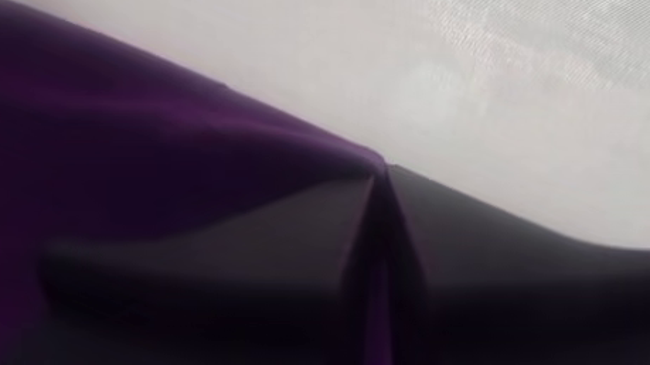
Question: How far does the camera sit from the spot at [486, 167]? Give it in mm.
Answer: 264 millimeters or so.

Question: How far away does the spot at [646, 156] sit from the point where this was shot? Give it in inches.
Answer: That's 10 inches.

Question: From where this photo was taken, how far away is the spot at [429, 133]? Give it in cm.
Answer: Depth: 28 centimeters.

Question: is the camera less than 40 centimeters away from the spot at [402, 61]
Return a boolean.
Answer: True

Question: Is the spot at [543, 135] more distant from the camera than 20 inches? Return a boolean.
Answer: False

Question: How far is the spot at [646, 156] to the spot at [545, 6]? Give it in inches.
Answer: Around 5 inches, point to point.

